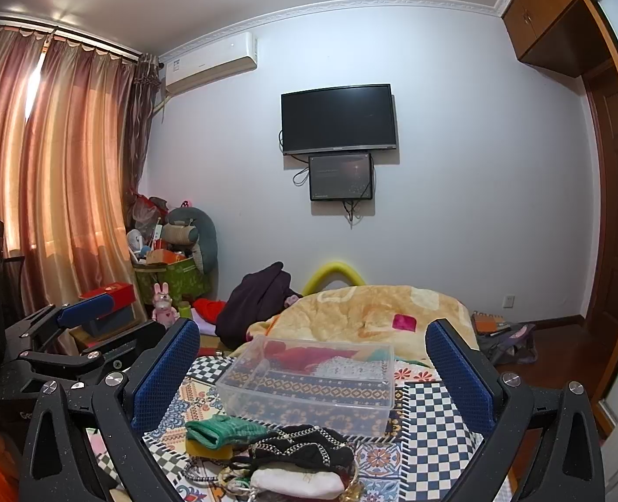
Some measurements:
### Is it more than 0.8 m from the camera to the patterned cover at column 428, row 412? Reply YES or NO.
NO

### How far into the scene is the surface at column 123, row 169, counting from the camera?
1.78 m

### Tell me: the surface at column 442, row 57 or the surface at column 337, row 359, which is nearer the camera?
The surface at column 337, row 359

### In terms of distance from the camera, by what margin does the surface at column 489, row 190 exceed the surface at column 523, row 369?
0.33 m

### How long would a straight line from the patterned cover at column 428, row 412 to the surface at column 337, row 359 be?
0.19 m

